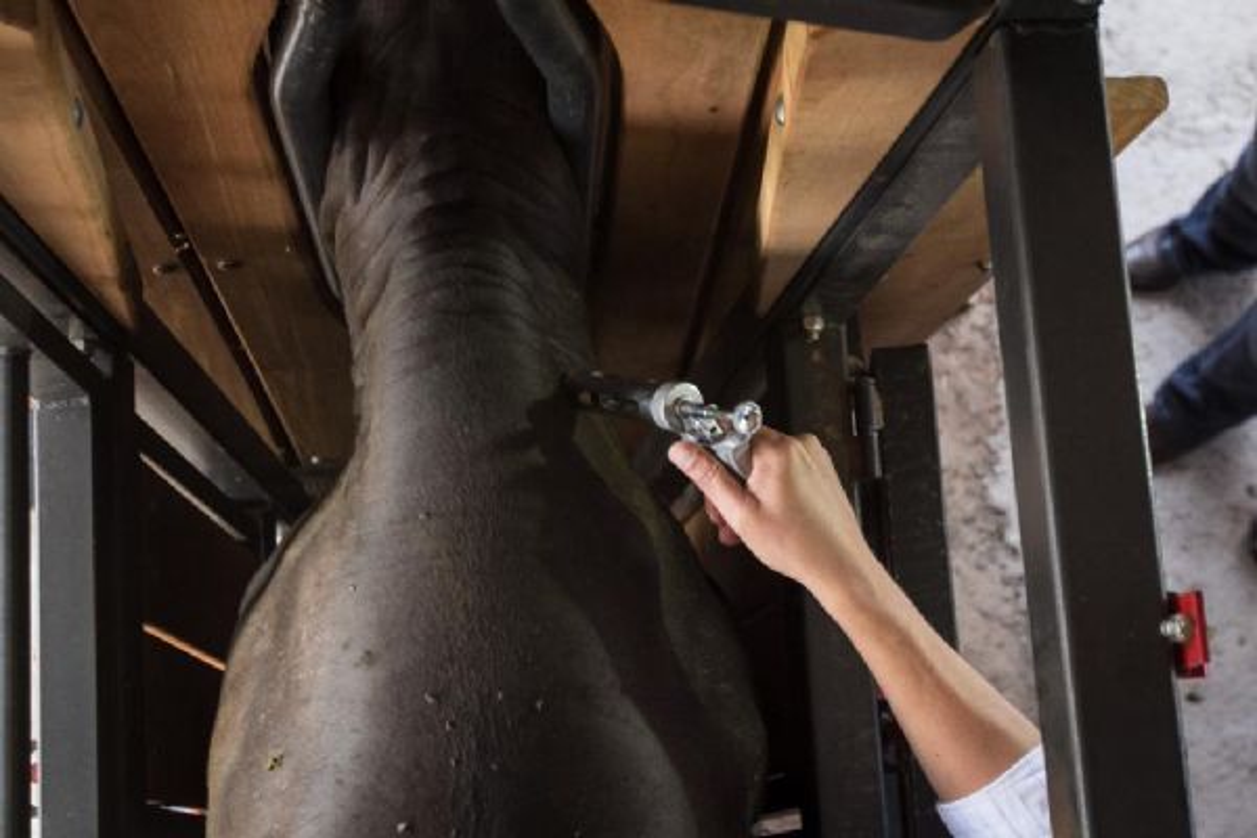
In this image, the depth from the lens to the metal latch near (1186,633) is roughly 2.57 m.
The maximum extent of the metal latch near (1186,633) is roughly 0.09 m.
